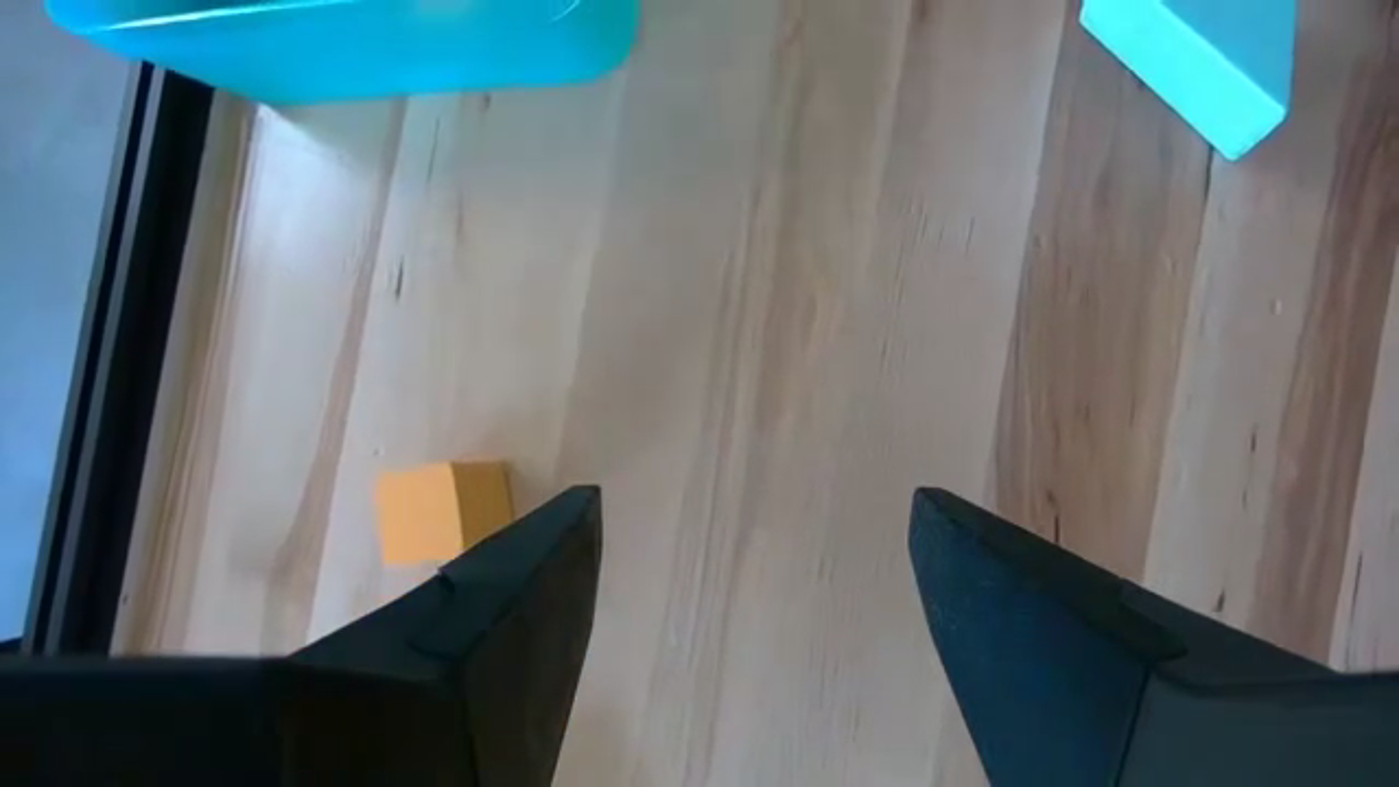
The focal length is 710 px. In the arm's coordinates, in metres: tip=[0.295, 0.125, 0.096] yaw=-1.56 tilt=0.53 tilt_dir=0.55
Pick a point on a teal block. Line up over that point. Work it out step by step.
Teal block: at (1207, 47)
Where the gripper would land: (844, 496)
Error right in the image: about 0.093 m
Error up in the image: about 0.110 m
Image right, in the arm's axes = (cos(yaw), sin(yaw)) = (cos(-1.56), sin(-1.56)) = (0.011, -1.000)
Image up, in the arm's axes = (-sin(yaw), cos(yaw)) = (1.000, 0.011)
Move = error right * image right + error up * image up = 0.093 * (0.011, -1.000) + 0.110 * (1.000, 0.011) = (0.111, -0.092) m
New position = tip + move = (0.295, 0.125) + (0.111, -0.092) = (0.406, 0.033) m
Length of the move = sqrt(0.111^2 + (-0.092)^2) = 0.144 m
Lined up already (within 0.02 m)? 0.144 >= 0.02, so no
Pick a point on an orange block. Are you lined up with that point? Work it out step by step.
Orange block: at (444, 506)
Where the gripper would land: (844, 496)
Error right in the image: about -0.117 m
Error up in the image: about -0.003 m
Image right, in the arm's axes = (cos(yaw), sin(yaw)) = (cos(-1.56), sin(-1.56)) = (0.011, -1.000)
Image up, in the arm's axes = (-sin(yaw), cos(yaw)) = (1.000, 0.011)
Move = error right * image right + error up * image up = -0.117 * (0.011, -1.000) + (-0.003) * (1.000, 0.011) = (-0.004, 0.117) m
New position = tip + move = (0.295, 0.125) + (-0.004, 0.117) = (0.291, 0.242) m
Length of the move = sqrt((-0.004)^2 + 0.117^2) = 0.117 m
Lined up (within 0.02 m)? 0.117 >= 0.02, so no
